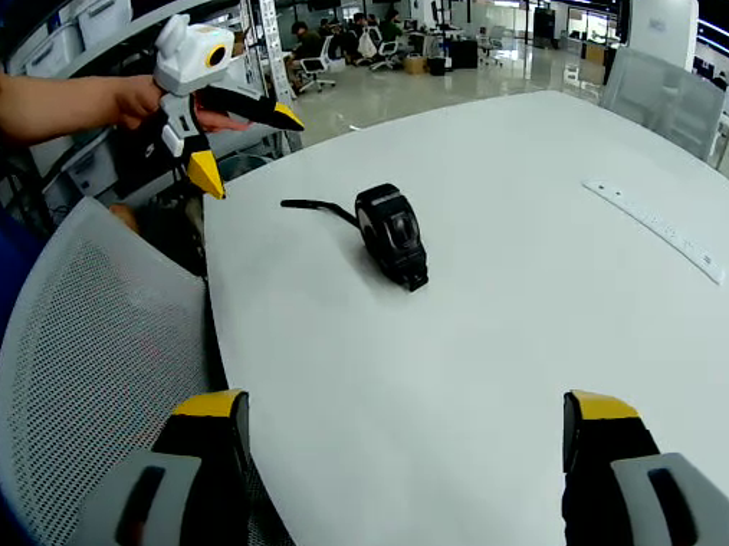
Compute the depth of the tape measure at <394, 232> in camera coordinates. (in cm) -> The depth is 28.4 cm.
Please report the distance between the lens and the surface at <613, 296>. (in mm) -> 255 mm from the camera.
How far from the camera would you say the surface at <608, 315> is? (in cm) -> 24.3 cm or so.
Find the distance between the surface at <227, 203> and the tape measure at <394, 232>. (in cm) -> Around 36.8 cm, point to point.
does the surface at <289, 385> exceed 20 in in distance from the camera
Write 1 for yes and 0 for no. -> 0
